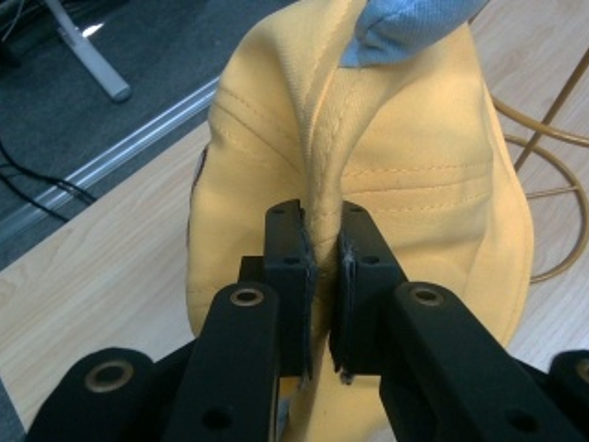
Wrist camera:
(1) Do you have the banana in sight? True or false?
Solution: false
